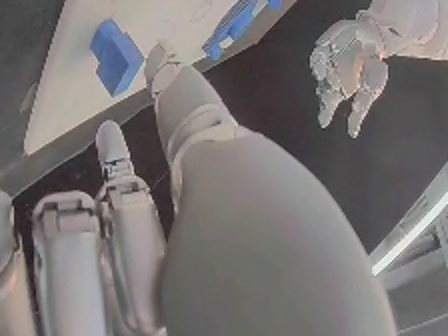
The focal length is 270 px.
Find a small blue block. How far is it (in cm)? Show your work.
Position in the image: (116, 55)
Edges: (96, 74), (131, 39)
Apparent size = √((131 − 96)² + (74 − 39)²) = 49 px
True size ≈ 2.3 cm
Distance = focal length × true size / apparent size = 270 × 2.3 / 49 = 12.7 cm
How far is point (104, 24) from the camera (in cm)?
12.4
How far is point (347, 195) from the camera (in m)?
1.254
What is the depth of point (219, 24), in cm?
28.7
